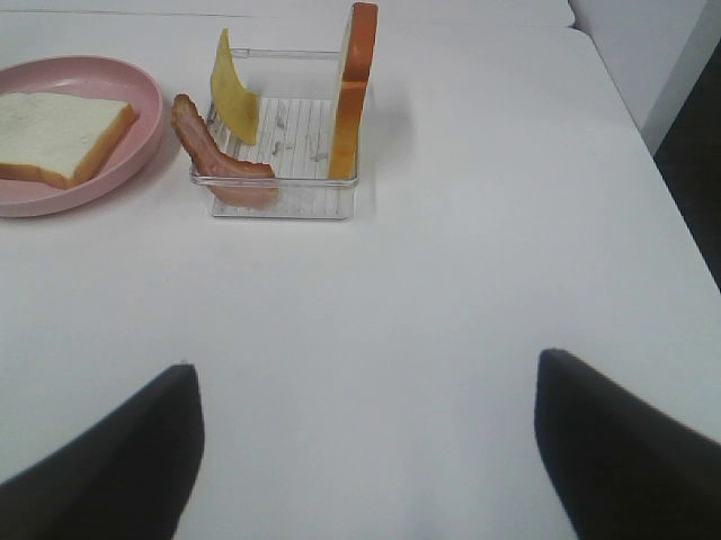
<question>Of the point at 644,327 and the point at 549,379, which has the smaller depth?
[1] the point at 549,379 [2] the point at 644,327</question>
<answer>1</answer>
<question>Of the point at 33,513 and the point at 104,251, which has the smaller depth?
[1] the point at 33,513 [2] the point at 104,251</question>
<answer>1</answer>
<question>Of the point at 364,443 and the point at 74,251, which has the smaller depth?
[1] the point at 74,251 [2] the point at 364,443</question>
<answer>2</answer>
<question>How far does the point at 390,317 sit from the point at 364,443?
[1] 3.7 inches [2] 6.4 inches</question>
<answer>1</answer>
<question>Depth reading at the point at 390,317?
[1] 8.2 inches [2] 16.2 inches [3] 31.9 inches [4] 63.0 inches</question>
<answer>2</answer>
